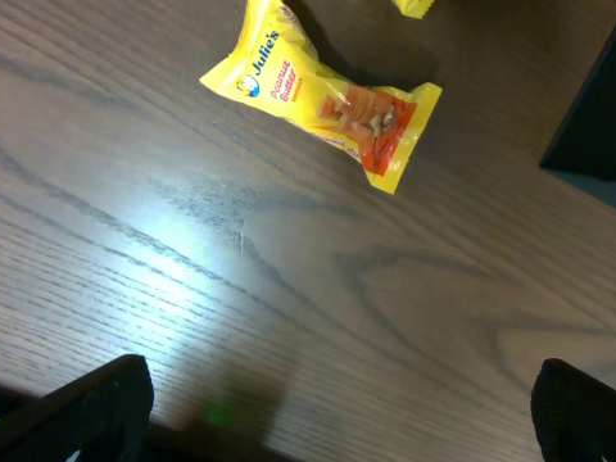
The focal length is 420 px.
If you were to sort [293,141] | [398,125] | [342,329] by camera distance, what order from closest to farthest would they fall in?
[398,125] → [293,141] → [342,329]

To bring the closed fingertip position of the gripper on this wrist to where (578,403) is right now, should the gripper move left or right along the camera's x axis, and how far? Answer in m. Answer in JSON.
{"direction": "right", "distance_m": 0.044}

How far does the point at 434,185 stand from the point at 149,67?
0.183m

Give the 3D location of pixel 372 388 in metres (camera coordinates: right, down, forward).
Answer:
(0.046, 0.112, 0.293)

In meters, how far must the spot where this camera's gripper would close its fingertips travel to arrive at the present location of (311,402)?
0.216

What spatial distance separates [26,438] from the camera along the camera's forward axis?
63 mm

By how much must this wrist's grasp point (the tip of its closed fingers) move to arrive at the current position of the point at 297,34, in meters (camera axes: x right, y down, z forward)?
(-0.011, -0.133, 0.115)

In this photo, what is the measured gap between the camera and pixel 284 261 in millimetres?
270

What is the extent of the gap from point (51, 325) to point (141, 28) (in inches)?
7.41

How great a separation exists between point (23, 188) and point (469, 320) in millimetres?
293

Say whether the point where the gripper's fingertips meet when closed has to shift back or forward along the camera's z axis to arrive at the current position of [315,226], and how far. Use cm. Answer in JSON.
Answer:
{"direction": "forward", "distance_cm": 17.1}

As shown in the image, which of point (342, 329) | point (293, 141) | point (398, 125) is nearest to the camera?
point (398, 125)

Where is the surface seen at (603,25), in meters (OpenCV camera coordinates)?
(0.185, -0.129, 0.245)

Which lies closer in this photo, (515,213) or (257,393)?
(515,213)

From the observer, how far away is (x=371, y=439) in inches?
11.90

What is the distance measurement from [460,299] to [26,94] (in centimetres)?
29.2

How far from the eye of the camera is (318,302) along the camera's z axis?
0.277 m

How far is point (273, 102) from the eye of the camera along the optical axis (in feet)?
0.735

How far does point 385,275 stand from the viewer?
0.901ft

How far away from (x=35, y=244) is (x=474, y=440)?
331 mm

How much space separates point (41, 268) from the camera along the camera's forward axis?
264 millimetres

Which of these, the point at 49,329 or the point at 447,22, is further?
the point at 49,329

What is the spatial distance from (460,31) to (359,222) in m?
0.130

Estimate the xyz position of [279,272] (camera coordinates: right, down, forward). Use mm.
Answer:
(-18, 27, 271)

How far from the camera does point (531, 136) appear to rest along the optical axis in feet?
0.847

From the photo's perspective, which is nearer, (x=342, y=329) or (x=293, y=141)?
(x=293, y=141)

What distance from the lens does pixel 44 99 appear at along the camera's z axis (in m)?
0.243
